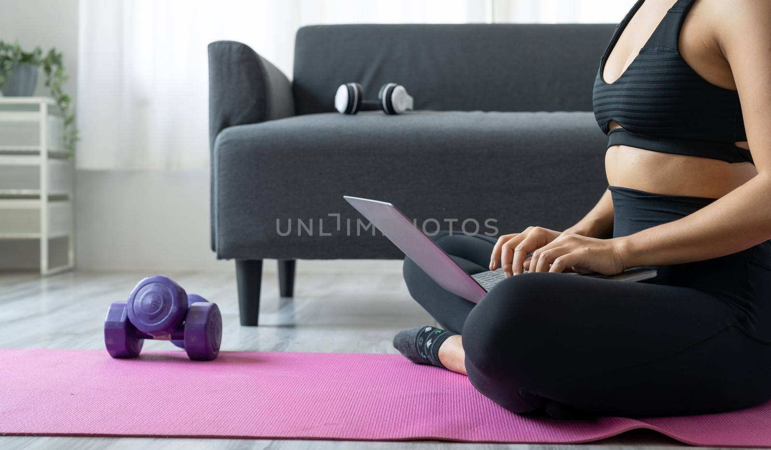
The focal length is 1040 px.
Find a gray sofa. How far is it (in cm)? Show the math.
Location: (409, 160)
Edges: (212, 175), (588, 101)
Size in the image = sqrt((588 - 212)^2 + (175 - 101)^2) = 383 px
Physical size: about 73.0 cm
Depth = focal length * physical size / size in the image = 1040 * 73.0 / 383 = 198.2 cm
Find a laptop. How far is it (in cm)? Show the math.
Location: (440, 258)
Edges: (343, 197), (653, 276)
Size in the image = sqrt((653 - 343)^2 + (276 - 197)^2) = 320 px
Physical size: about 43.2 cm
Depth = focal length * physical size / size in the image = 1040 * 43.2 / 320 = 140.4 cm
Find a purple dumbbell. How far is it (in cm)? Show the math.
Location: (163, 320)
Edges: (107, 319), (221, 323)
Size in the image = sqrt((221 - 107)^2 + (323 - 319)^2) = 114 px
Physical size: about 18.0 cm
Depth = focal length * physical size / size in the image = 1040 * 18.0 / 114 = 164.2 cm
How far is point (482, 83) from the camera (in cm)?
256.6
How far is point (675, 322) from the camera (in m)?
1.278
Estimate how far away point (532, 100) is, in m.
2.550
